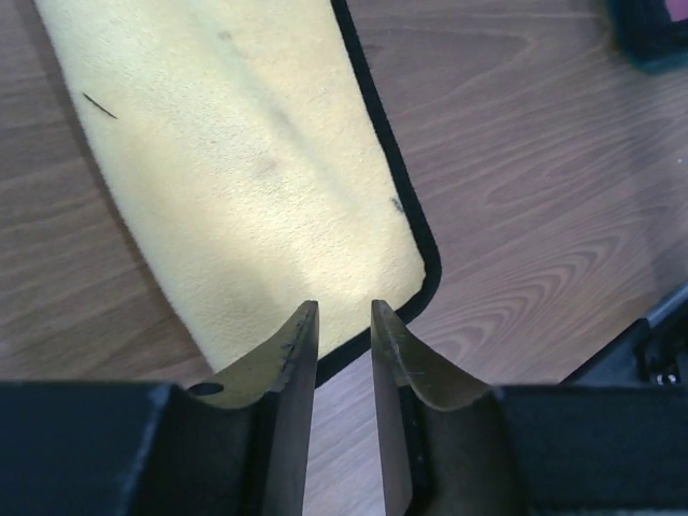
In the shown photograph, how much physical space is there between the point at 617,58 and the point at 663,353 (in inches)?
10.17

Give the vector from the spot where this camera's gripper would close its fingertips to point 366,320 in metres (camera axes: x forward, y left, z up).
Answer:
(0.071, -0.012, -0.016)

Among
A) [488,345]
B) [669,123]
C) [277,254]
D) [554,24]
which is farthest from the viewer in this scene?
[669,123]

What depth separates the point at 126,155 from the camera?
17.3 cm

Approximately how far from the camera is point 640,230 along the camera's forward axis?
369mm

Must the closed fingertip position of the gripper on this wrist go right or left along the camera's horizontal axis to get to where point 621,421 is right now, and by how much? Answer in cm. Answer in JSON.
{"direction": "right", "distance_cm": 2.3}

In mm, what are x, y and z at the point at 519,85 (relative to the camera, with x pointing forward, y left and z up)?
(297, -123, 122)

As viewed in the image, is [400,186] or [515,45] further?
[515,45]

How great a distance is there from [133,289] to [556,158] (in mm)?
298

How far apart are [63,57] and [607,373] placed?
0.40 meters

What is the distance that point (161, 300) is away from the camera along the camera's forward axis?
0.18 m

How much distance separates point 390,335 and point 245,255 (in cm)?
11.0

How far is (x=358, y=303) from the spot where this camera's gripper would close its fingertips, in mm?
71

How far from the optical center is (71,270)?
0.16 meters

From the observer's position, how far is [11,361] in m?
0.15

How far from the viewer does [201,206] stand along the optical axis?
18.7 centimetres

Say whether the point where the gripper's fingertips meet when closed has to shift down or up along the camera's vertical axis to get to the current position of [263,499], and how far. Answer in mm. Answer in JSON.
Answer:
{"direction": "down", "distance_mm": 22}

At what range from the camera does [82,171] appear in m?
0.17

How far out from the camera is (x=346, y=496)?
0.22m

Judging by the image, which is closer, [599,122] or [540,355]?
[540,355]

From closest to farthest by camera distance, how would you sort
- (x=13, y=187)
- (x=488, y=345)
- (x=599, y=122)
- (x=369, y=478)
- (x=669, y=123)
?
(x=13, y=187) → (x=369, y=478) → (x=488, y=345) → (x=599, y=122) → (x=669, y=123)

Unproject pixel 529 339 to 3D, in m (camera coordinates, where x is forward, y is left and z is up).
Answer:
(0.292, -0.128, -0.058)

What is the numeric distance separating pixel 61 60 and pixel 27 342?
0.11m

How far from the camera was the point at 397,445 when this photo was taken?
7.5 cm

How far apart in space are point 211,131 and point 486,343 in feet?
0.68

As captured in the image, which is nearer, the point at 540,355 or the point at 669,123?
the point at 540,355

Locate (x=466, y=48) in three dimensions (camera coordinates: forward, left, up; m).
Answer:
(0.273, -0.078, 0.136)
